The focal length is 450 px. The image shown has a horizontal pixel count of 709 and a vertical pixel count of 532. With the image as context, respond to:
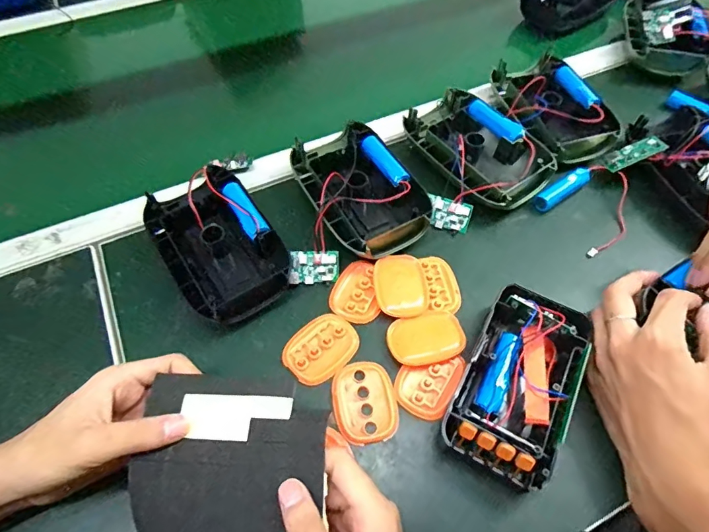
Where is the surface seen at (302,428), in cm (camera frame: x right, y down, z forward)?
(-3.2, 10.0, 27.6)

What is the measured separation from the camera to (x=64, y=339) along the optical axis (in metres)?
0.400

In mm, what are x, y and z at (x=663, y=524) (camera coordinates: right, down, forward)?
(198, 166, 286)

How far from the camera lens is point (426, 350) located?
366 mm

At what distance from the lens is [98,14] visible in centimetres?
62.9

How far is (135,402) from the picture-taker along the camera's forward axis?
0.305m

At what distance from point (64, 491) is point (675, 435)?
0.397 metres

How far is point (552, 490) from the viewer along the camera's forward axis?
0.318 m

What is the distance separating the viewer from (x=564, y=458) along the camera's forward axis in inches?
12.81

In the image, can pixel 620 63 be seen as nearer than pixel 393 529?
No

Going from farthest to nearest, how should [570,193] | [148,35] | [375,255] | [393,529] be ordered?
[148,35]
[570,193]
[375,255]
[393,529]

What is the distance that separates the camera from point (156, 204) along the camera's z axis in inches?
16.53

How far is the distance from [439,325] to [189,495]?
22.1 cm

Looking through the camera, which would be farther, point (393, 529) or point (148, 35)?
point (148, 35)

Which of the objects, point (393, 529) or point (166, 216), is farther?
point (166, 216)

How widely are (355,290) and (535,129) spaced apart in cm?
27.7

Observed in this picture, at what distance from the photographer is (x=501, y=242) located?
44.3 centimetres

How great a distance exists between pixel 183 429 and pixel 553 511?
0.258 meters

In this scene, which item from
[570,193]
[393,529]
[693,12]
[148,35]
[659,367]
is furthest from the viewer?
[148,35]

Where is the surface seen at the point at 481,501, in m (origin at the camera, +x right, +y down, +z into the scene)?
(0.091, 0.169, 0.319)

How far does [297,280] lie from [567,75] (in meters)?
0.398

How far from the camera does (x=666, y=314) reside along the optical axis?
312 mm

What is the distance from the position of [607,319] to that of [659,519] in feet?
0.436
